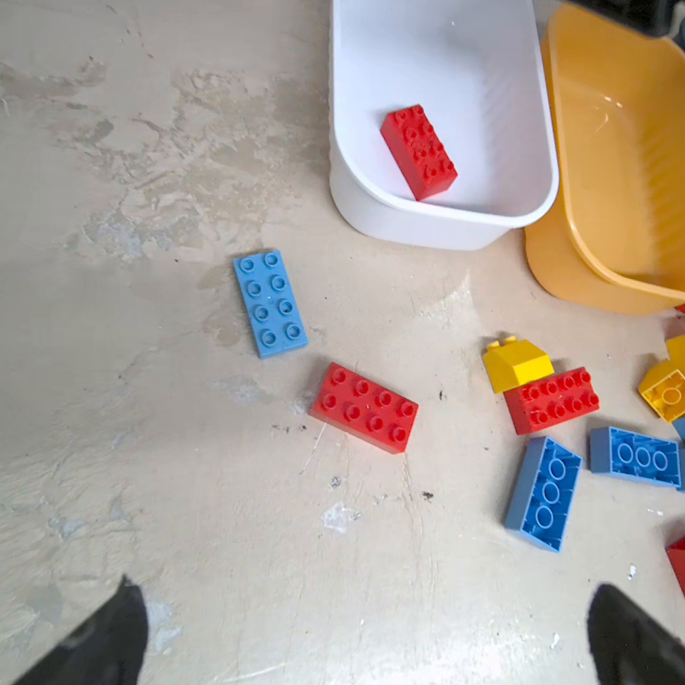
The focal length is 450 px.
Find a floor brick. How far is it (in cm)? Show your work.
Pixel: (363, 407)
Opposite edges: (320, 387), (411, 431)
Apparent size = √((411 − 320)² + (431 − 387)²) = 101 px
True size ≈ 6.3 cm
Distance = focal length × true size / apparent size = 450 × 6.3 / 101 = 28.1 cm
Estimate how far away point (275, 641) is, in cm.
25.1
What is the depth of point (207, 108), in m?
0.324
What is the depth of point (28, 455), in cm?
24.1
